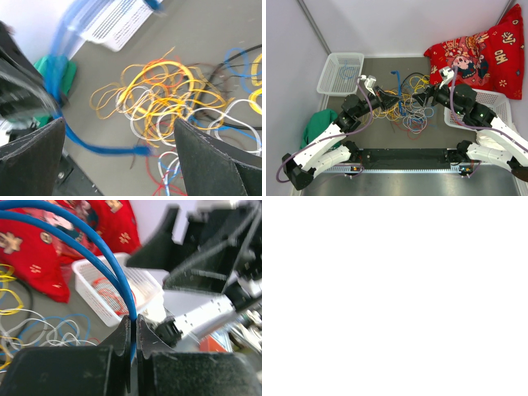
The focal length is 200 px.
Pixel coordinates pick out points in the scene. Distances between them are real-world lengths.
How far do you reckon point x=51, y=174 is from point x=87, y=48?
688 millimetres
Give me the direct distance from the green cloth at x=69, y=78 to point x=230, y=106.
503 millimetres
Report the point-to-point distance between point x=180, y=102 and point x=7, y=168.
458 millimetres
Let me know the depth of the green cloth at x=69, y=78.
688 millimetres
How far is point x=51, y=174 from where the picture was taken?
119 millimetres
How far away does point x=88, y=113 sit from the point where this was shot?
612 millimetres
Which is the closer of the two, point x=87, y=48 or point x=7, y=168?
point x=7, y=168
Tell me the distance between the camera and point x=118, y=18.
747 millimetres
